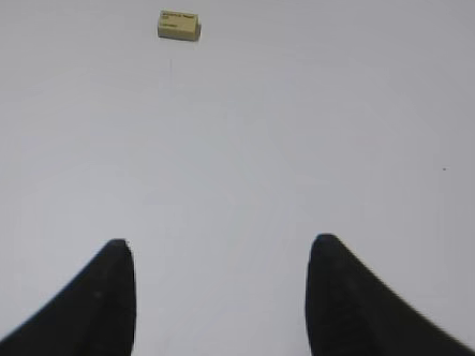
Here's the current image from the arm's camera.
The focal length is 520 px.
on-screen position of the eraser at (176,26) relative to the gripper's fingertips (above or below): Above.
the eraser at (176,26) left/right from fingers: 33 mm left.
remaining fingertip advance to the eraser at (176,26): 345 mm.
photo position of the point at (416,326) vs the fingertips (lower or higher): Lower.
